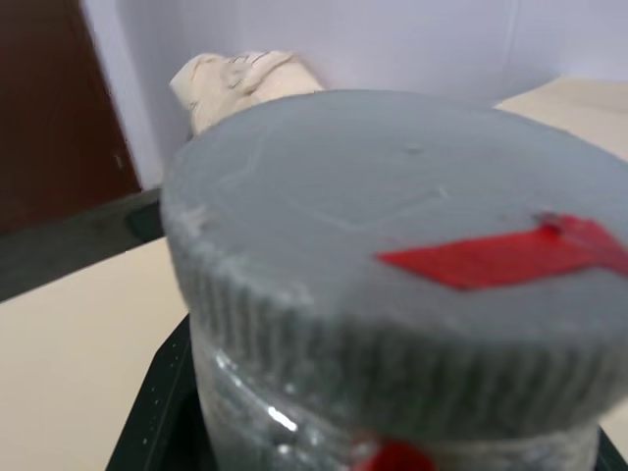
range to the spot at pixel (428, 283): 49 mm
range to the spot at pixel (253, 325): 51 mm
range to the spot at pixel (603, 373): 49 mm
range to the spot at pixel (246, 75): 857 mm
